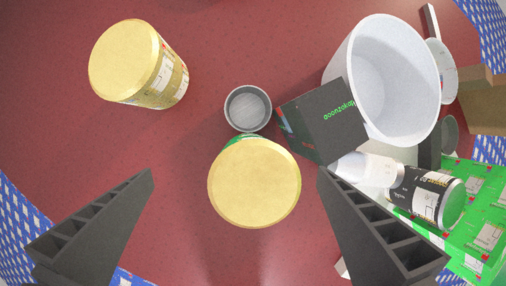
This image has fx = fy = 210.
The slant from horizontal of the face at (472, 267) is 90 deg.
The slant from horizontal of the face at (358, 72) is 0 deg.
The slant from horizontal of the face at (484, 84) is 90 deg.
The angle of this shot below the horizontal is 84 deg.
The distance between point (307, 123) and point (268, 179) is 4.9 centimetres.
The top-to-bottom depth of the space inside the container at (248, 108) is 2.8 centimetres.
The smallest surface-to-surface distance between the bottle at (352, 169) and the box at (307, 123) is 1.5 centimetres.
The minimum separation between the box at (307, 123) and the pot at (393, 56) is 0.5 centimetres.
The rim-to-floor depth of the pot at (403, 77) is 9.2 centimetres.
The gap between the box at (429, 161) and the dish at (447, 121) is 0.8 centimetres.
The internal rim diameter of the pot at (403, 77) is 12.8 centimetres.
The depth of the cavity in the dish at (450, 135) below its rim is 2.0 centimetres.
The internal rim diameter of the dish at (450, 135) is 6.9 centimetres.
